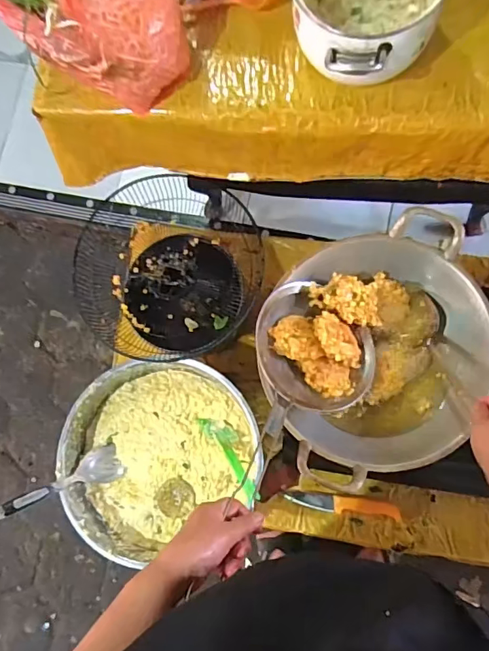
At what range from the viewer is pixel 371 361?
0.779 m

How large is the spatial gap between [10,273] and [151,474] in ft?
2.871

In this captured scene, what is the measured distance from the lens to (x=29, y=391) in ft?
4.648

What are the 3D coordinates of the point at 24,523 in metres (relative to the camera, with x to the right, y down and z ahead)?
(-0.630, 0.572, 1.298)

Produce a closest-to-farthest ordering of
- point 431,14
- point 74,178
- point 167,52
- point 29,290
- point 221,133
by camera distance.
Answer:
point 431,14 < point 167,52 < point 221,133 < point 74,178 < point 29,290

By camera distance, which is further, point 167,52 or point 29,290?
point 29,290

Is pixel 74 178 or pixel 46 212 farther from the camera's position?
pixel 46 212

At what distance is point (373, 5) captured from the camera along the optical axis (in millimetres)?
693

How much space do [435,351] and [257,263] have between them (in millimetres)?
356

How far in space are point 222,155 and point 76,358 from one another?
839 millimetres

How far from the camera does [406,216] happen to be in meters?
0.761

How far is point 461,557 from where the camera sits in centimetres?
81.7

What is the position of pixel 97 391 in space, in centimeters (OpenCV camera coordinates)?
(-28.0, 13.1, 89.4)

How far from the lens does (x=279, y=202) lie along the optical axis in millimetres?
1327

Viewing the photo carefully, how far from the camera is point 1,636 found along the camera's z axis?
1.220 meters

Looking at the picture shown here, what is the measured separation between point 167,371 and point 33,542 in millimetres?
775

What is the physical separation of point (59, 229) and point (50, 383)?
0.471 m

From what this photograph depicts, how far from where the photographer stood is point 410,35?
61.5cm

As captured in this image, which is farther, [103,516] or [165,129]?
[103,516]

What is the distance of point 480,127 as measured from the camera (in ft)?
2.212

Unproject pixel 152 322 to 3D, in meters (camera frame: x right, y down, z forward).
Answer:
(-0.178, 0.001, 0.923)

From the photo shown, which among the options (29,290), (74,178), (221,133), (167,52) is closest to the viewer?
(167,52)

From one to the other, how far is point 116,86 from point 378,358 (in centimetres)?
56.3
